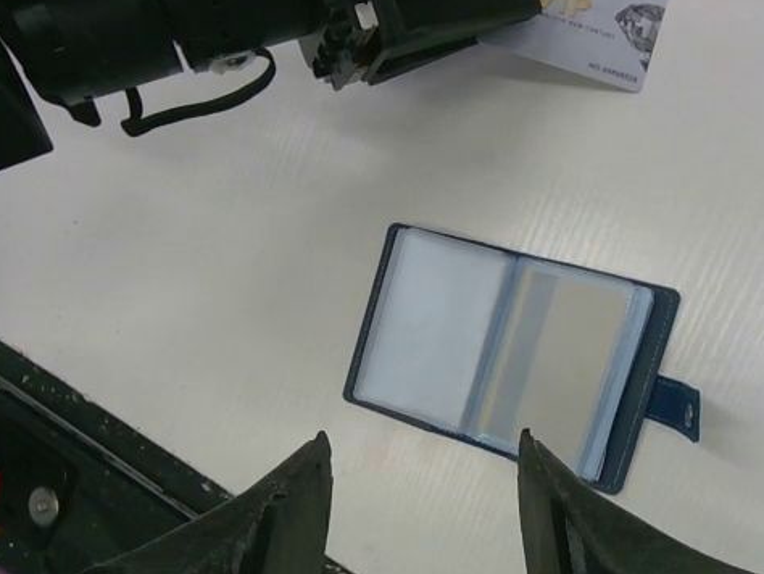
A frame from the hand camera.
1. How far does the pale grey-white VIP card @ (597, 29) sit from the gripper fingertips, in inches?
10.7 in.
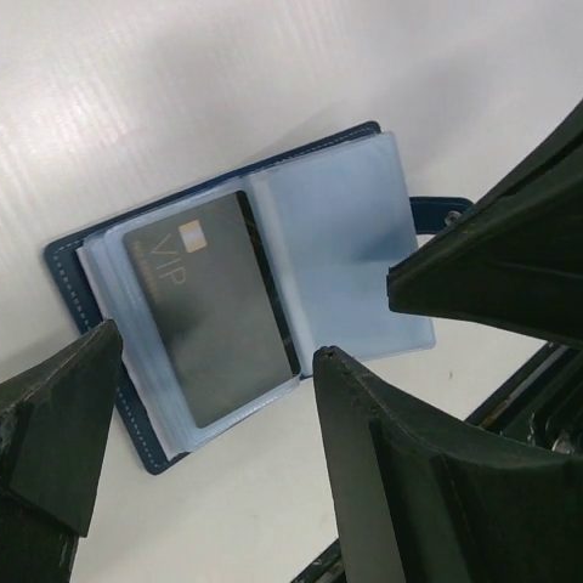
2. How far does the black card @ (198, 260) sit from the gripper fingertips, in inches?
2.0 in.
